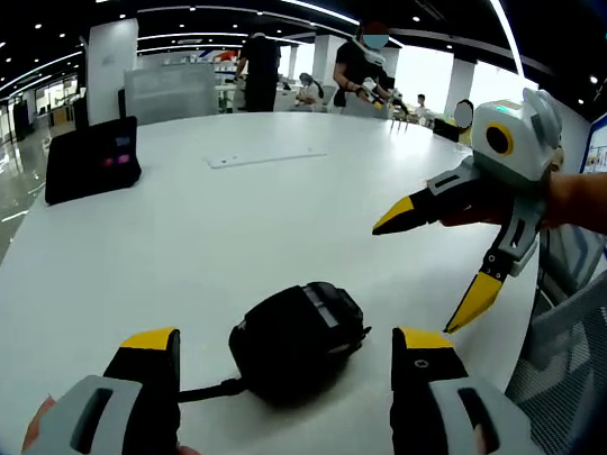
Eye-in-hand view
<question>Which is more close to camera, the spot at pixel (327,290) or the spot at pixel (374,121)?
Options: the spot at pixel (327,290) | the spot at pixel (374,121)</question>
<answer>the spot at pixel (327,290)</answer>
<question>So how far away from us is the spot at pixel (334,405) in this picture?
Options: 15.0cm | 10.7cm</question>
<answer>15.0cm</answer>
<question>The spot at pixel (469,343) vs the spot at pixel (341,410), which is nearer the lens?
Options: the spot at pixel (341,410) | the spot at pixel (469,343)</question>
<answer>the spot at pixel (341,410)</answer>
<question>Which is nearer in depth, the spot at pixel (155,138) or the spot at pixel (428,107)?
Options: the spot at pixel (155,138) | the spot at pixel (428,107)</question>
<answer>the spot at pixel (155,138)</answer>
<question>Tell me how far it is between the spot at pixel (374,121) and the spot at pixel (469,343).
Options: 140.3cm | 77.7cm</question>
<answer>140.3cm</answer>
<question>How much is the distance from the spot at pixel (155,138) to the spot at pixel (334,405)?
Options: 43.1cm | 22.6cm | 81.9cm</question>
<answer>81.9cm</answer>
<question>how far is it the spot at pixel (428,107) to the spot at pixel (341,410)
Options: 627.7cm | 1326.8cm</question>
<answer>627.7cm</answer>
